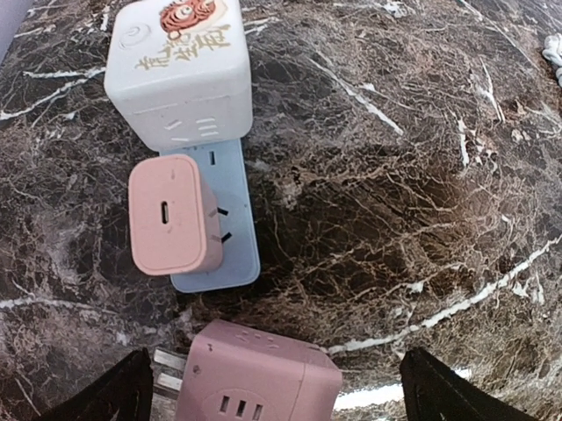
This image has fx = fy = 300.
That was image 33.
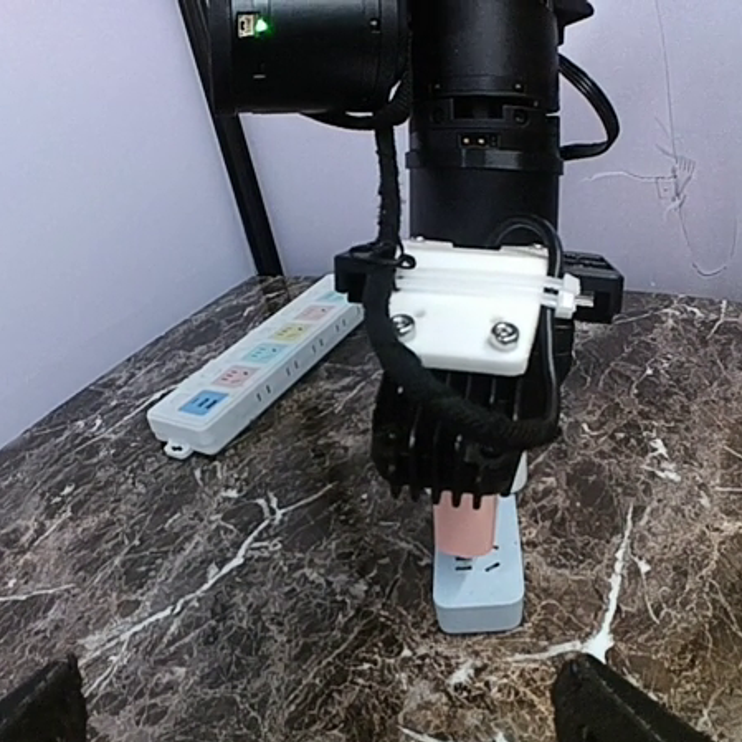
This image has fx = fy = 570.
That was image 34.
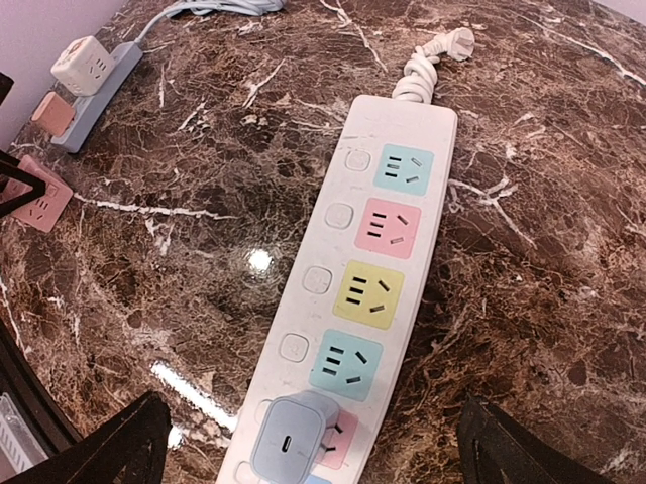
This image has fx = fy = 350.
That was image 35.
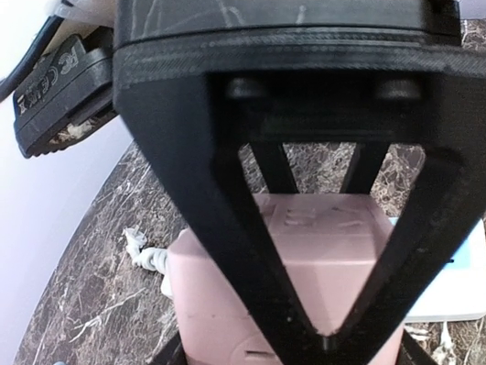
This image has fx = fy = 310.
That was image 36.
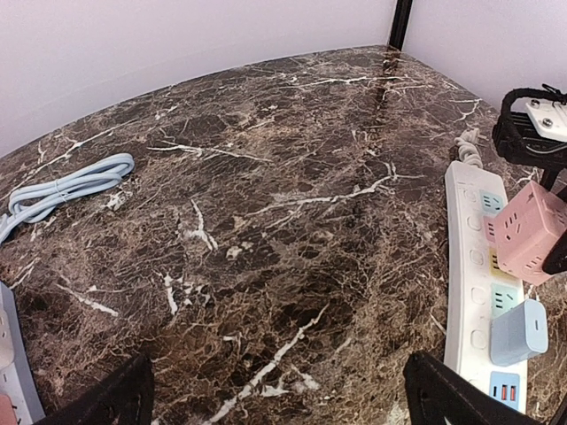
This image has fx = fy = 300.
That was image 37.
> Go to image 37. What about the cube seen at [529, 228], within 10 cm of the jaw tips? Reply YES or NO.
NO
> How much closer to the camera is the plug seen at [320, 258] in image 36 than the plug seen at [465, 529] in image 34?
16.1 cm
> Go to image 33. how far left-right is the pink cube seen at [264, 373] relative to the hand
0.6 cm to the left
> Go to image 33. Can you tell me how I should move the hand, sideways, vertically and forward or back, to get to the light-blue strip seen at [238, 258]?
1.9 cm to the left, then 1.1 cm up, then 5.6 cm forward
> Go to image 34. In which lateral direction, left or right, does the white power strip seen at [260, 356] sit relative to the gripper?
Left
